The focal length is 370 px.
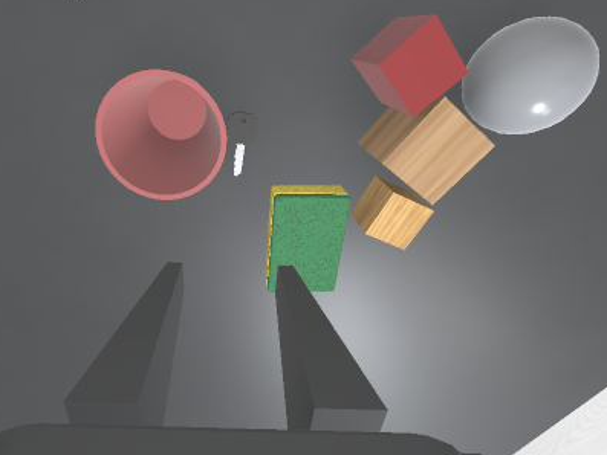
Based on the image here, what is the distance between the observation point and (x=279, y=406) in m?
0.42

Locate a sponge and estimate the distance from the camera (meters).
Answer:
(306, 232), 0.294 meters

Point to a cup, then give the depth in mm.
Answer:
[161,135], 254 mm

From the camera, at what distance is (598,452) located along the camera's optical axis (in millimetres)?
575

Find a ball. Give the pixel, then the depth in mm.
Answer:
(531, 75), 234 mm

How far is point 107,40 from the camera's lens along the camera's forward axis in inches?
8.89

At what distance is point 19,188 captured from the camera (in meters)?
0.25

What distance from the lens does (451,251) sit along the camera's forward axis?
0.36 metres

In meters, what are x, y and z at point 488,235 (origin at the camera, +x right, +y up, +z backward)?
(0.154, -0.009, -0.361)

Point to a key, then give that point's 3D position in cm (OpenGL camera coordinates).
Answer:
(240, 135), at (-4.8, 6.7, -27.0)

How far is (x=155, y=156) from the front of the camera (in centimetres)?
22.7

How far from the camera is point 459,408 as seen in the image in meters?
0.47

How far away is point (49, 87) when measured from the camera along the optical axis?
0.751 feet

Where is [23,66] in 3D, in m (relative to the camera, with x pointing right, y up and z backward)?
(-0.186, 0.107, -0.220)

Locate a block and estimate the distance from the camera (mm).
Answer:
(410, 63), 226 mm
